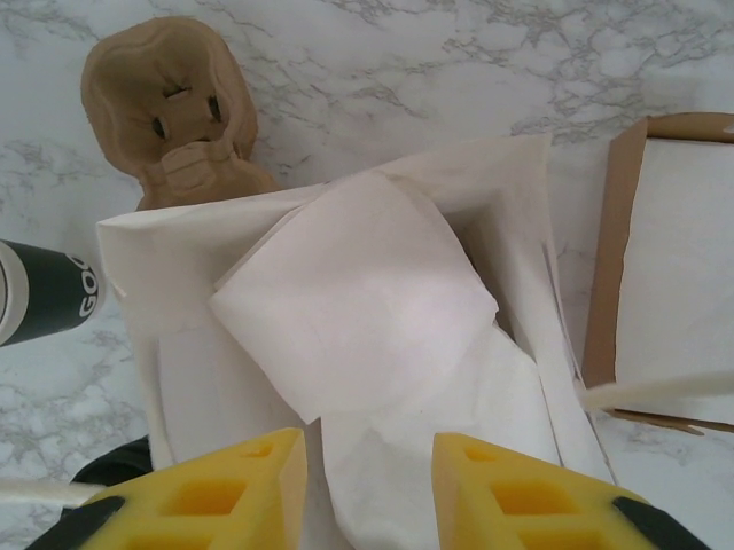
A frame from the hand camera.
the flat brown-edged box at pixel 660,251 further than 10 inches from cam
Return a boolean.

True

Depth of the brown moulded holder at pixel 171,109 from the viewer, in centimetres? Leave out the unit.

35.0

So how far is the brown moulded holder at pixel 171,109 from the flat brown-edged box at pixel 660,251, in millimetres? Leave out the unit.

393

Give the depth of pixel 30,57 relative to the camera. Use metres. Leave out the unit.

0.407

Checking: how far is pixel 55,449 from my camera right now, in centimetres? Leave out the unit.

39.8

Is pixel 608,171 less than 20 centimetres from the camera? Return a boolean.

False

